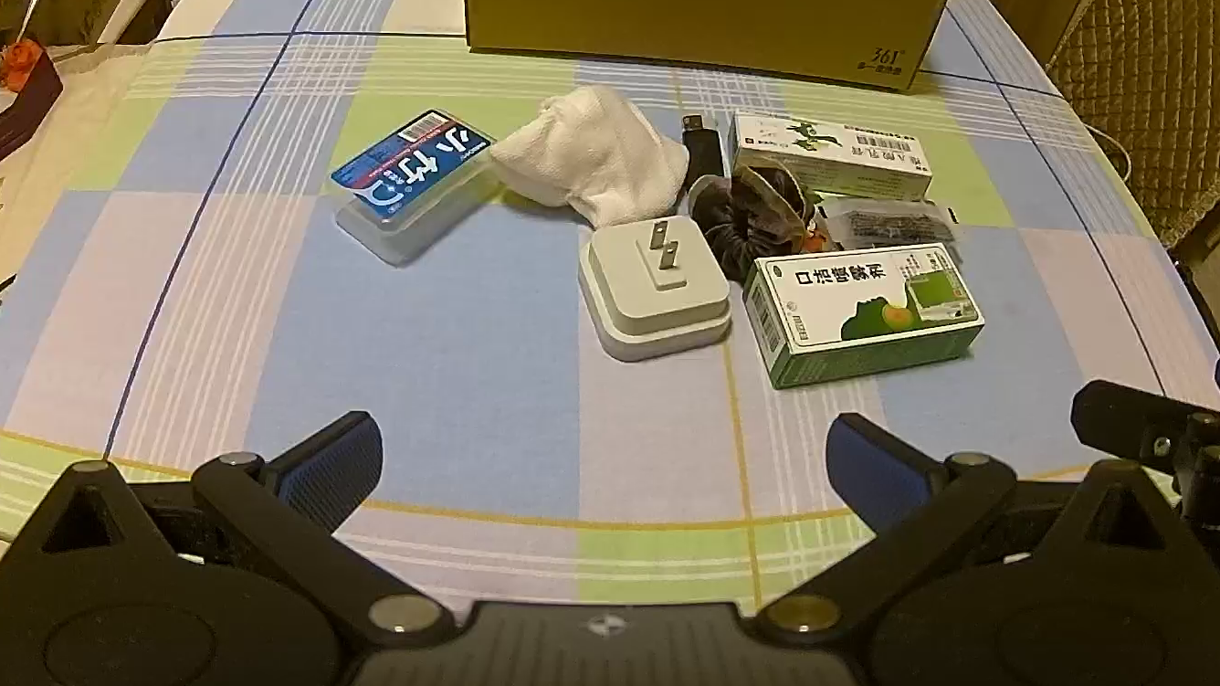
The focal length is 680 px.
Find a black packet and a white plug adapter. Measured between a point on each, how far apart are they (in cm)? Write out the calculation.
Black packet: pixel (893, 223), depth ≈ 36.1 cm
White plug adapter: pixel (656, 293), depth ≈ 30.8 cm
Gap across the image ≈ 14.3 cm
Depth gap = 36.1 - 30.8 = 5.3 cm
Straight-line distance = √(gap across the image² + depth gap²) = √(14.3² + 5.3²) = 15.3 cm
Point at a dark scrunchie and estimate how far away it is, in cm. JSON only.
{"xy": [754, 211], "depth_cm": 32.0}
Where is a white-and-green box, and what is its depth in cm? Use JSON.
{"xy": [832, 153], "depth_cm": 39.1}
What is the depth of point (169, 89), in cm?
41.7
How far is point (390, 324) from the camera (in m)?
0.317
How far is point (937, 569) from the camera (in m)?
0.068
